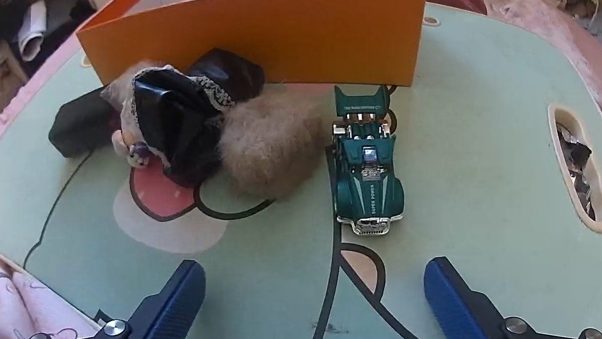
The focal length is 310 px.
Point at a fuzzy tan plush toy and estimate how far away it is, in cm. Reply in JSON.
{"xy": [274, 138], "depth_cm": 13.9}
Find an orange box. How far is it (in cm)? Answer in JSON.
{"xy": [313, 14], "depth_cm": 15.9}
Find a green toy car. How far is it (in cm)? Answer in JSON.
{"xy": [368, 192], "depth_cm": 12.8}
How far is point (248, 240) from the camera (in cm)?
14.3
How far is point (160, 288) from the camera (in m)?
0.131
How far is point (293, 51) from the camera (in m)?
0.183
